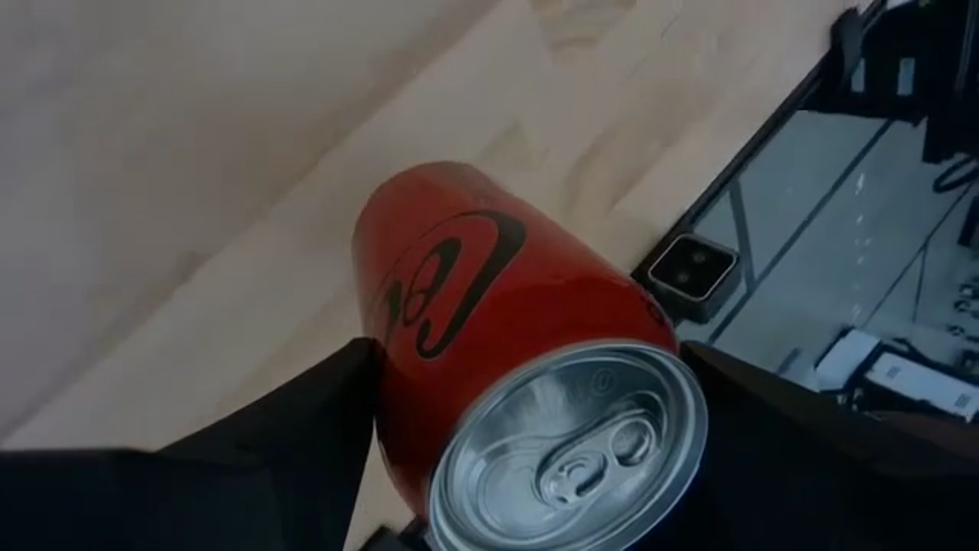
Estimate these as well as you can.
end effector lateral offset to the red aluminium can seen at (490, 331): 11 mm left
Camera frame vertical offset sign from the gripper axis for the red aluminium can: up
